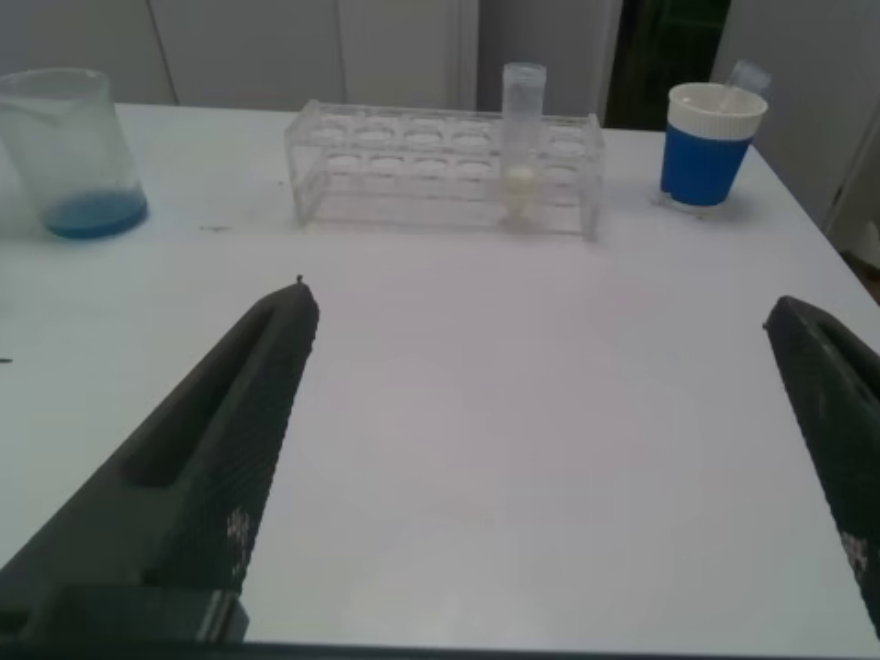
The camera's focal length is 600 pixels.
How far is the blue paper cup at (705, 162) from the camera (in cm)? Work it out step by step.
True span ≈ 10.5 cm
Edge pixels: (696, 208), (721, 84)
Span in pixels = sqrt((721 - 696)^2 + (208 - 84)^2) = 126 px
Depth = focal length * true span / span in pixels = 600 * 10.5 / 126 = 50.0 cm
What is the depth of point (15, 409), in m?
0.32
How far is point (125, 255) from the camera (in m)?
0.43
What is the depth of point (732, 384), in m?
0.35
